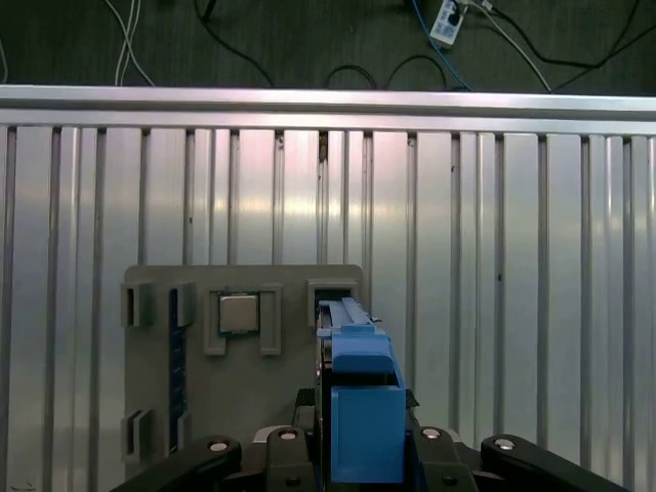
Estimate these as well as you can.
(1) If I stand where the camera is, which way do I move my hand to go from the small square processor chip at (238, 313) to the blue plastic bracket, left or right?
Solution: Right
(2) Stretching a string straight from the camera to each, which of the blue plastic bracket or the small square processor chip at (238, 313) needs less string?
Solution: The blue plastic bracket
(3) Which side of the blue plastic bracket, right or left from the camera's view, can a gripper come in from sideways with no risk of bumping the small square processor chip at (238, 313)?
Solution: Right
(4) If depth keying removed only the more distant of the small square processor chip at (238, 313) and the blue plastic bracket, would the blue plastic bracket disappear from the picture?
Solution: No
